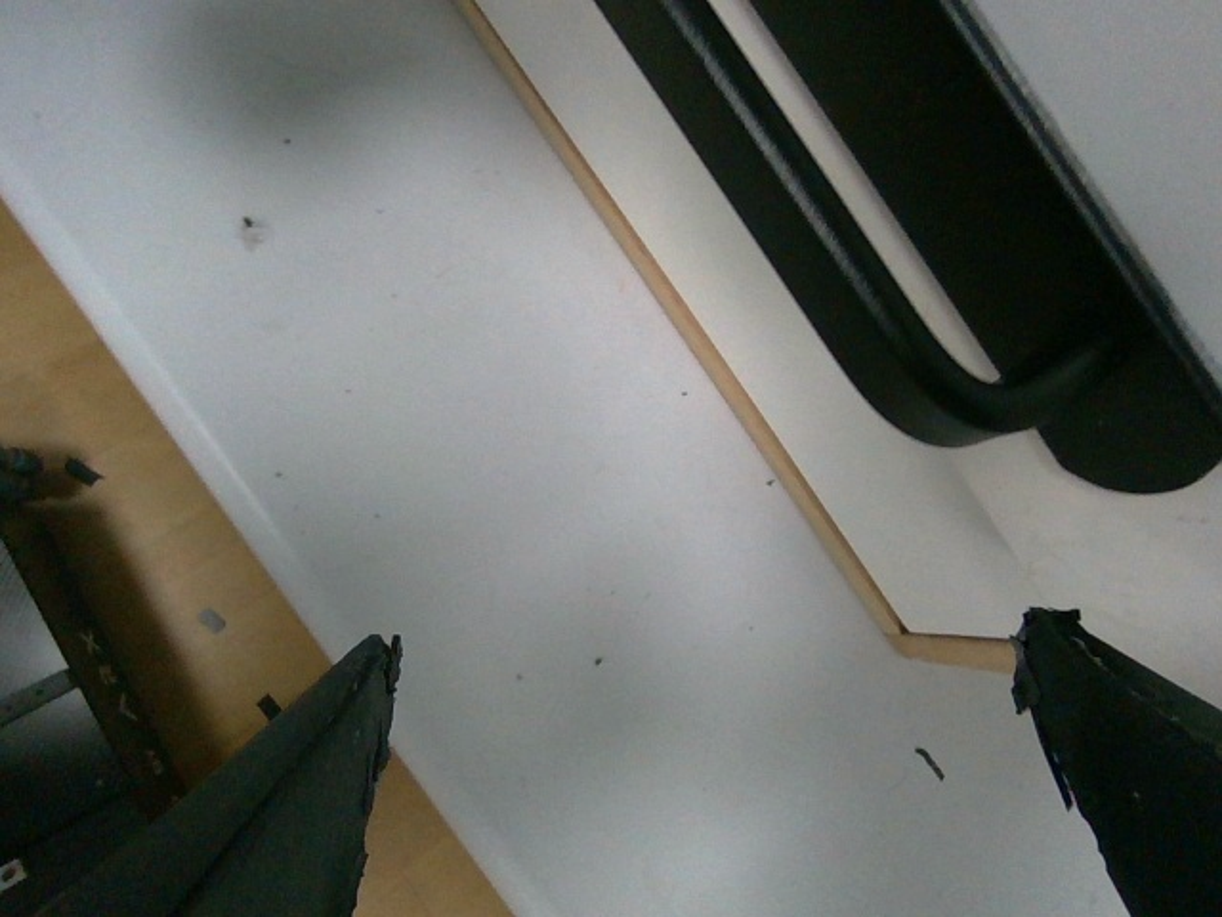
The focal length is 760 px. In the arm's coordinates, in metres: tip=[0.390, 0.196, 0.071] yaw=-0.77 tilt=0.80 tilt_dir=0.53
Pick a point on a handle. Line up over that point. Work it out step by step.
Handle: at (676, 39)
Where the gripper would land: (504, 645)
Gap right in the image ≈ -0.001 m
Gap up in the image ≈ 0.088 m
Image right, in the arm's axes = (cos(yaw), sin(yaw)) = (cos(-0.77), sin(-0.77)) = (0.718, -0.696)
Image up, in the arm's axes = (-sin(yaw), cos(yaw)) = (0.696, 0.718)
Move = gap right * image right + gap up * image up = -0.001 * (0.718, -0.696) + 0.088 * (0.696, 0.718) = (0.061, 0.064) m
Goal = tip + move = (0.390, 0.196) + (0.061, 0.064) = (0.451, 0.260) m
Length of the move = sqrt(0.061^2 + 0.064^2) = 0.088 m
Lined up before moving (within 0.02 m)? 0.088 >= 0.02, so no
